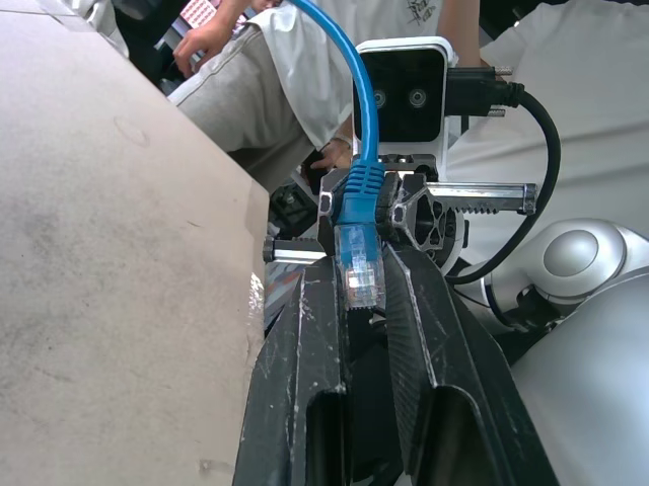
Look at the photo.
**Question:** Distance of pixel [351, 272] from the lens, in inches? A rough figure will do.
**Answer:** 4

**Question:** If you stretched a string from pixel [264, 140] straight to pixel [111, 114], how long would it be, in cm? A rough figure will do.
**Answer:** 53

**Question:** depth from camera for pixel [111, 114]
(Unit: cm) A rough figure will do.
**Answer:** 42

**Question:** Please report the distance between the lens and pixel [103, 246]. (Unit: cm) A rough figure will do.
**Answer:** 29

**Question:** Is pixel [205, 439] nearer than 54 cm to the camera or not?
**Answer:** yes

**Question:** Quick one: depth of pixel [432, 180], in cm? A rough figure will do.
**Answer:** 17

